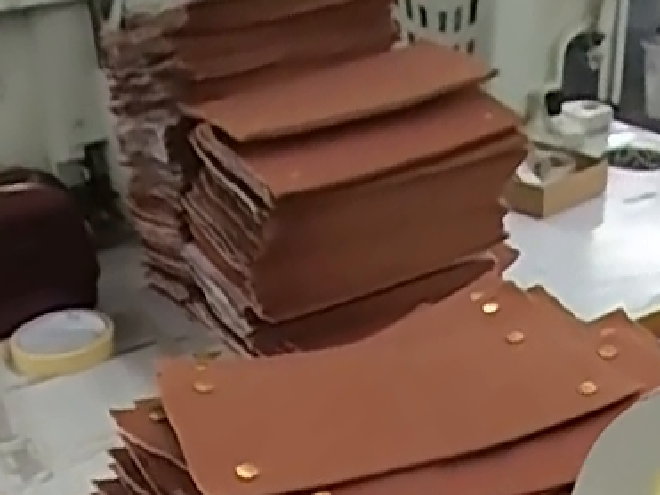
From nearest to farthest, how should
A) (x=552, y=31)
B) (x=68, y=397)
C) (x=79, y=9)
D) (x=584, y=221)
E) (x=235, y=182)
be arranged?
(x=235, y=182) < (x=68, y=397) < (x=79, y=9) < (x=584, y=221) < (x=552, y=31)

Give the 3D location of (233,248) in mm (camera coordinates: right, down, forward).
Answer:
(-73, 1, 753)

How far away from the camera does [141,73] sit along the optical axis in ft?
2.77

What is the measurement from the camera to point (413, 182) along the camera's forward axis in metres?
0.77

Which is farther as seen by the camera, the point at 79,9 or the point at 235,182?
the point at 79,9

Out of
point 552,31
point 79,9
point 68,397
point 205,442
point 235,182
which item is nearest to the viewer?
point 205,442

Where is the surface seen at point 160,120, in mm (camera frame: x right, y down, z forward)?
(-139, -105, 830)

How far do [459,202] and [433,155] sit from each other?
0.06 meters

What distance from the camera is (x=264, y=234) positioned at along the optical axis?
721 millimetres

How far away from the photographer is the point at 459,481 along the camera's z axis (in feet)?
1.58

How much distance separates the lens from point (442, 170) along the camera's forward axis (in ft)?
2.58

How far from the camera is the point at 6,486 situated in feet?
2.32

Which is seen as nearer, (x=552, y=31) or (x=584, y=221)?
(x=584, y=221)

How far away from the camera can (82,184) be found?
1033 millimetres

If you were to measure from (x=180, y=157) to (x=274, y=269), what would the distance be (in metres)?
0.16

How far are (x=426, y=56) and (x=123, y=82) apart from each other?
0.877ft

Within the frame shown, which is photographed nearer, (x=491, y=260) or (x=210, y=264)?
(x=210, y=264)

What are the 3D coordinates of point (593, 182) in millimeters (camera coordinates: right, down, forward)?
(298, -73, 1120)

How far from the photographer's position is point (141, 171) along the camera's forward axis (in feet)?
2.87

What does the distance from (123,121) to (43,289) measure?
0.16 meters

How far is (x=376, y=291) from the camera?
815mm

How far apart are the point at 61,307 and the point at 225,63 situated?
26.8 cm

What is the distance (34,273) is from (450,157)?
1.214 ft
